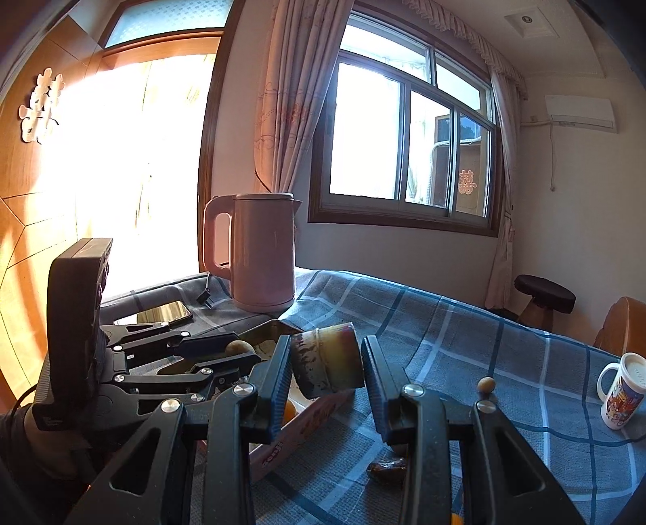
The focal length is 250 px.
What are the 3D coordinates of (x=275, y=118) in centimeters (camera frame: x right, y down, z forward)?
(-22.2, -70.3, 91.3)

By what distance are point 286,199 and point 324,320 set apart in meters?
0.24

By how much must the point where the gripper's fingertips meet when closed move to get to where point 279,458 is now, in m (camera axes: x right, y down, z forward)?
(-0.043, 0.128, 0.050)

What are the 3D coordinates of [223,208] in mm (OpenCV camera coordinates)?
(-197, -133, 433)

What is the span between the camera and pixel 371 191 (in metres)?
1.44

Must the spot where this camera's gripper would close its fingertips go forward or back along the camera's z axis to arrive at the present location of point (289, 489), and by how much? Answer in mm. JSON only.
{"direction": "forward", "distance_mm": 26}

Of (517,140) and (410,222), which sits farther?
(517,140)

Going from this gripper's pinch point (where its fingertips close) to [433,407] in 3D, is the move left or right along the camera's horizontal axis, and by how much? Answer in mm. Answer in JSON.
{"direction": "right", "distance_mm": 33}

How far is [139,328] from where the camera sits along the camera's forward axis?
17.0 cm

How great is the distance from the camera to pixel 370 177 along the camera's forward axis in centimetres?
140.0

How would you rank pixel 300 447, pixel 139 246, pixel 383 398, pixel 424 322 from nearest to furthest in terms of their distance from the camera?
pixel 383 398
pixel 300 447
pixel 424 322
pixel 139 246

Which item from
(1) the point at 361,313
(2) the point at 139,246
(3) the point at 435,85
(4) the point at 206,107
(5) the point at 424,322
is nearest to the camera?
(5) the point at 424,322

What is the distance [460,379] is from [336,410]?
190 mm

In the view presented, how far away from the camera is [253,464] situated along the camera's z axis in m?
0.15

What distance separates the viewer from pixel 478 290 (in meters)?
2.04

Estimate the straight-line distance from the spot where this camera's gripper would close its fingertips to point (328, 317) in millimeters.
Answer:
336

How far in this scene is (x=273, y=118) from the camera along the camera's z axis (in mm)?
913

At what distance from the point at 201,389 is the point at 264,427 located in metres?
0.09

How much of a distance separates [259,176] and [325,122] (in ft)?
1.53

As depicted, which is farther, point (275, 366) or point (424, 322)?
point (424, 322)

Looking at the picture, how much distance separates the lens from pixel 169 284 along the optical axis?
47.9 cm

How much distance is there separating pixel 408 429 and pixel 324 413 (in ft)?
0.63

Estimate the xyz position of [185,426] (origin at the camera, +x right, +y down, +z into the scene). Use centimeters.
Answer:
(-4.5, 4.8, 6.0)

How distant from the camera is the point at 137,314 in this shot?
37.7 centimetres

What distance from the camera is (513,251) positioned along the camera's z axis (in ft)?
6.40

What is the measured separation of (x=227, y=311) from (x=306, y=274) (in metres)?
0.22

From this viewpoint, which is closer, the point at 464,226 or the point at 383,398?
the point at 383,398
